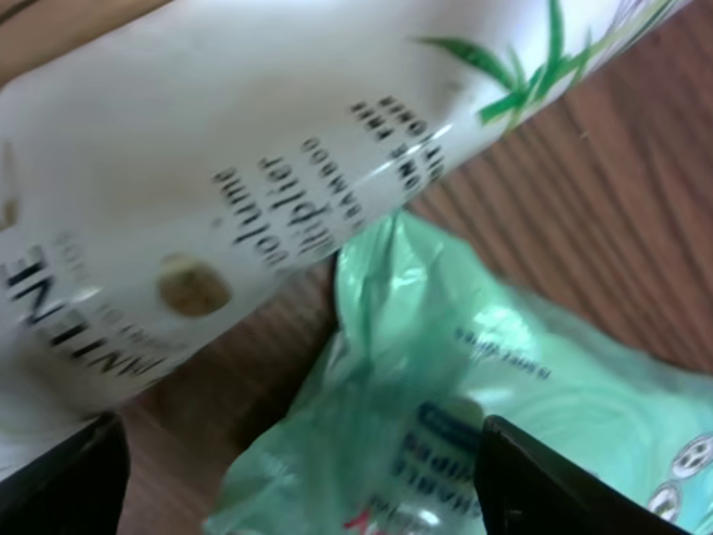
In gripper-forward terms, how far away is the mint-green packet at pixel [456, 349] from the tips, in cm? 1.8 centimeters
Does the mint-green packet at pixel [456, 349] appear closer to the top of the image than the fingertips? Yes
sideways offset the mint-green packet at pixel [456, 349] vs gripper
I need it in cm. Right: 3.5 centimeters
